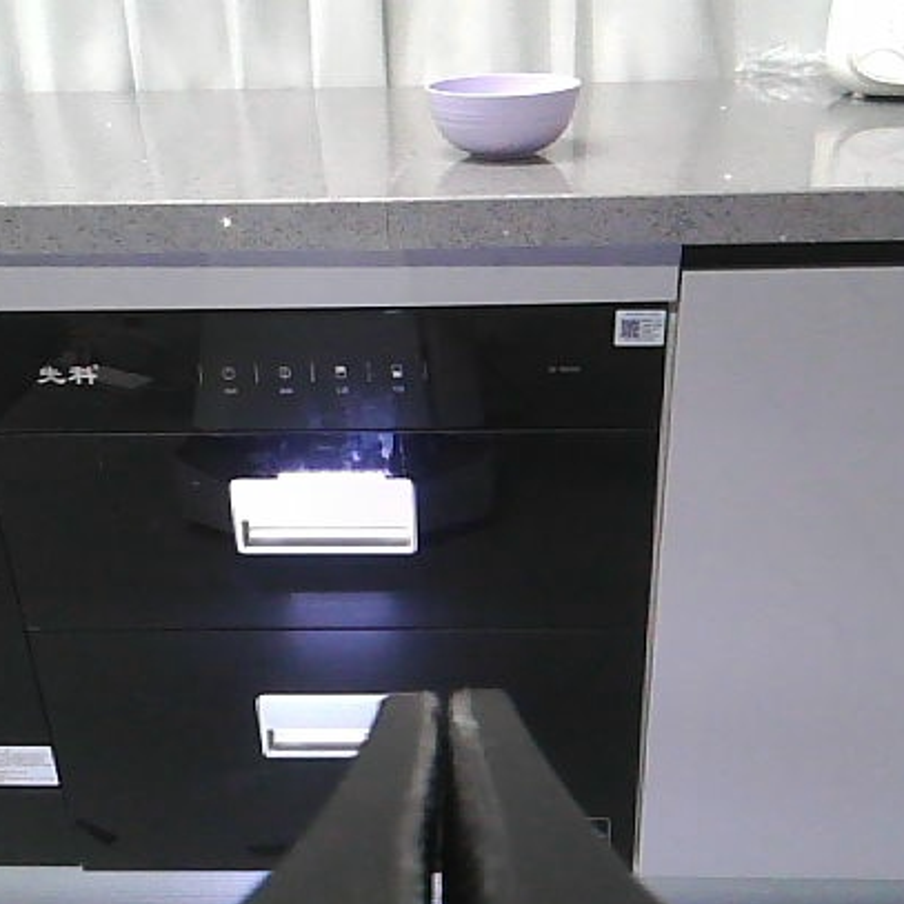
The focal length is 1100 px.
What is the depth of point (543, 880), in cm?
8.0
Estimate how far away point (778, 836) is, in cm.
114.1
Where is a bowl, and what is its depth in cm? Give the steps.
Pixel: (496, 116)
Edges: (434, 116), (569, 116)
Span in the image = 569 - 434 = 135 px
Physical span ≈ 11.3 cm
Distance = focal length × physical span / span in the image = 1100 × 11.3 / 135 = 92.1 cm
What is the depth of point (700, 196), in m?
0.823
